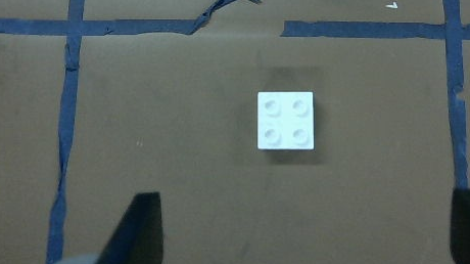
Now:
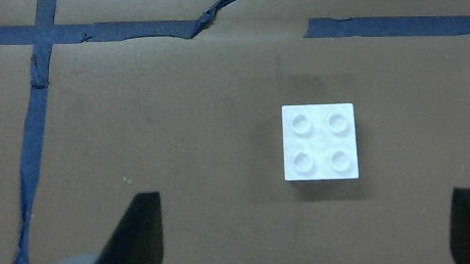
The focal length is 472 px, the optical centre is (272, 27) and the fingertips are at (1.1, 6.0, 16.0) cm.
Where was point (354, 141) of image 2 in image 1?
[311, 121]
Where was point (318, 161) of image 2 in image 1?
[283, 135]
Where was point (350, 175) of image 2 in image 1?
[307, 147]
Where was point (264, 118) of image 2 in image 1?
[245, 100]
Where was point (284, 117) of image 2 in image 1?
[259, 101]
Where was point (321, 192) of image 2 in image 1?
[286, 158]
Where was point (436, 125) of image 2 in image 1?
[380, 109]
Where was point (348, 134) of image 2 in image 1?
[307, 115]
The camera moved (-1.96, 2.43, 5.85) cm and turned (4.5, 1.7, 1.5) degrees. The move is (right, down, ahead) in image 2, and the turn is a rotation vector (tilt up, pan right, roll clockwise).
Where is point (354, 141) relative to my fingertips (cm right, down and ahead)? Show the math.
Same point in image 1: (311, 121)
Lens distortion: small
Without the rotation = (311, 121) rotated by (-4.5, -1.7, -1.5) degrees = (301, 159)
Shift in x = 301 - 354 = -53 px
Pixels from centre = 301 - 272 = 29 px
Depth = (focal length * move right - pixels from centre * move ahead) / shift = (472 * (-1.96) - 29 * 5.85) / (-53) = (-925.12 - 169.65) / (-53) = -1094.77 / (-53) = 20.7 cm
Right of the camera = (x - centre x) * depth / focal length = (354 - 272) * 20.7 / 472 = 3.6 cm
Down from the camera = (y - centre y) * depth / focal length = (141 - 27) * 20.7 / 472 = 5.0 cm
Offset = (right, down, depth) - fingertips = (3.6, 5.0, 20.7) - (1.1, 6.0, 16.0) = (2.5, -1.0, 4.7) cm
Between the fingers? no
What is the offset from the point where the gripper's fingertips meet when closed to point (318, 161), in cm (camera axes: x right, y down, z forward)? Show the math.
Same point in image 1: (283, 135)
Lens distortion: small
Without the rotation = (283, 135) rotated by (-4.5, -1.7, -1.5) degrees = (272, 175)
Shift in x = 272 - 318 = -46 px
Pixels from centre = 272 - 272 = 0 px
Depth = (focal length * move right - pixels from centre * move ahead) / shift = (472 * (-1.96) - 0 * 5.85) / (-46) = (-925.12 - 0) / (-46) = -925.12 / (-46) = 20.1 cm
Right of the camera = (x - centre x) * depth / focal length = (318 - 272) * 20.1 / 472 = 2.0 cm
Down from the camera = (y - centre y) * depth / focal length = (161 - 27) * 20.1 / 472 = 5.7 cm
Offset = (right, down, depth) - fingertips = (2.0, 5.7, 20.1) - (1.1, 6.0, 16.0) = (0.9, -0.3, 4.1) cm
Between the fingers? no
